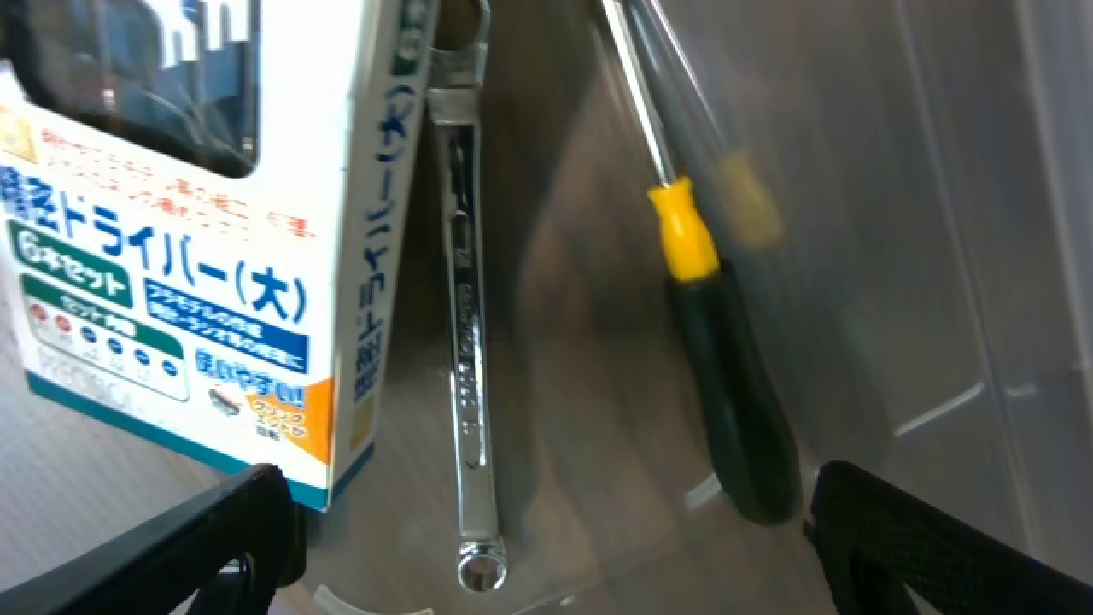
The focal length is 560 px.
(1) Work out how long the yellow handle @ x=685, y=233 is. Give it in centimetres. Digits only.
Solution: 2.3
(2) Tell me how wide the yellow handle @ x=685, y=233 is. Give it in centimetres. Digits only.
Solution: 1.1
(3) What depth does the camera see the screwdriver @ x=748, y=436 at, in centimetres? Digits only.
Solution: 15.2
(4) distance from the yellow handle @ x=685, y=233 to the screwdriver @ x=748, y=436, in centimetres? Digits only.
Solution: 6.0
